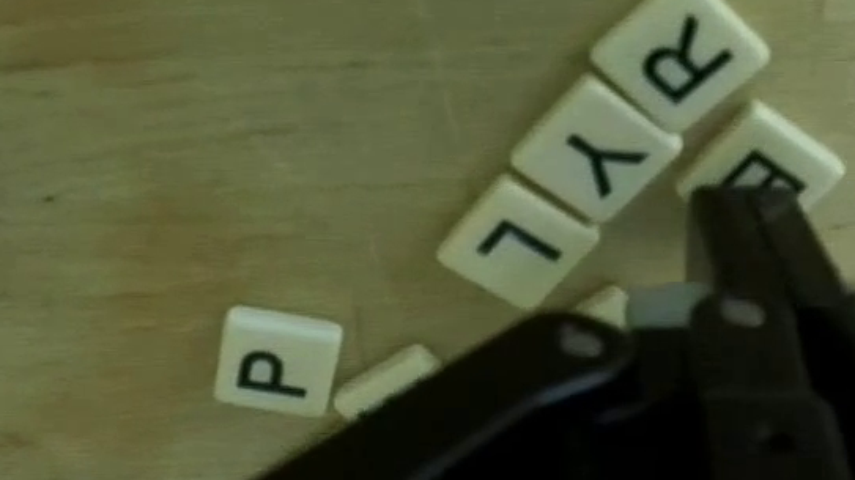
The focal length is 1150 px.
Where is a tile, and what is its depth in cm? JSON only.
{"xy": [684, 54], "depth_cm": 16.2}
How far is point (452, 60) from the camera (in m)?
0.17
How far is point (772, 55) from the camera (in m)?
0.17
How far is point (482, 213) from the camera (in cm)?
17.6
